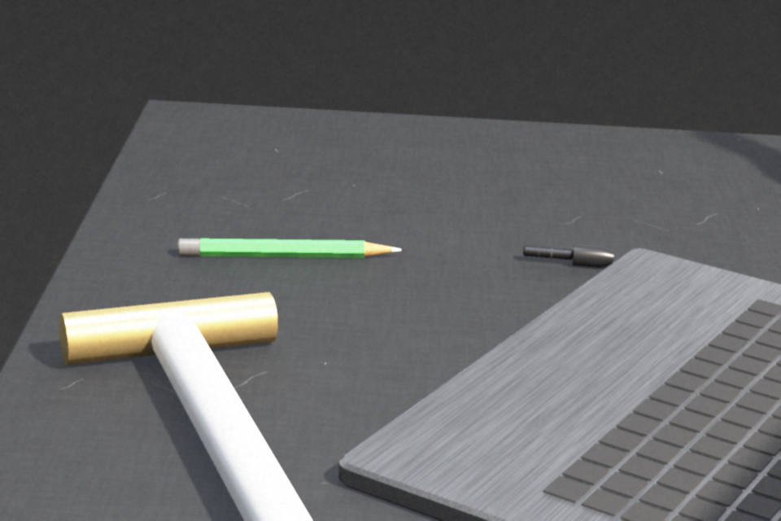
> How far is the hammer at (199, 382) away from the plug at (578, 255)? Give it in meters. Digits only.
0.298
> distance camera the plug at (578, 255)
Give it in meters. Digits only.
1.043
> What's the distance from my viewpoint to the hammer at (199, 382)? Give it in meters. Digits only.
0.833
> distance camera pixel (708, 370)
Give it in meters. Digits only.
0.897
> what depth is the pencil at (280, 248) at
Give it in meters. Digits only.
1.036
